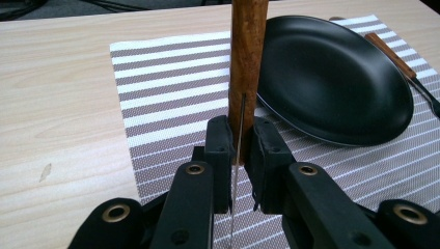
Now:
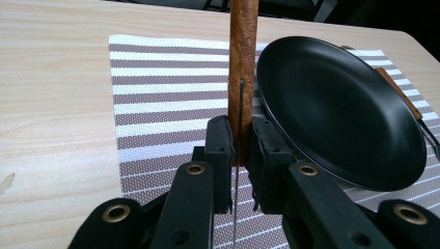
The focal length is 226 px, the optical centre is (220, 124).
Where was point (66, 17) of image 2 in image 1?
[73, 34]
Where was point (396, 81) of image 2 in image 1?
[390, 43]
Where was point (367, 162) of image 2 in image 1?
[355, 123]
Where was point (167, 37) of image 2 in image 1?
[160, 37]
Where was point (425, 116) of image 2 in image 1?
[422, 74]
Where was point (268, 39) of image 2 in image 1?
hidden
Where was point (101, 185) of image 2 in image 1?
[116, 166]
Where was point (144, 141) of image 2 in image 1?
[148, 128]
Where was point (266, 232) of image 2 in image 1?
hidden
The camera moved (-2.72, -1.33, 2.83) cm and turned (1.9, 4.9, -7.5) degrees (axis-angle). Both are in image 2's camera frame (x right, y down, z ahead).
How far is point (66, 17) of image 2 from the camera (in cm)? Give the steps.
In image 1: (73, 34)
Lens distortion: small
With the camera's turn undone = (73, 34) rotated by (-1.9, -4.9, 7.5) degrees = (60, 17)
Disparity in x = 60 − 66 = -6 px, too small to triangulate
Estimated depth ≈ 24.0 cm
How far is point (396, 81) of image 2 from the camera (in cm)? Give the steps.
In image 1: (390, 43)
Lens distortion: small
With the camera's turn undone = (390, 43) rotated by (-1.9, -4.9, 7.5) degrees = (368, 76)
Disparity in x = 368 − 396 = -28 px
Pixels from centre = 368 − 220 = 148 px
Depth = (focal length × move right − pixels from centre × move ahead) ÷ disparity = (226 × (-2.72) − 148 × 2.83) ÷ (-28) = (-614.72 − 418.84) ÷ (-28) = -1033.56 ÷ (-28) = 36.9 cm
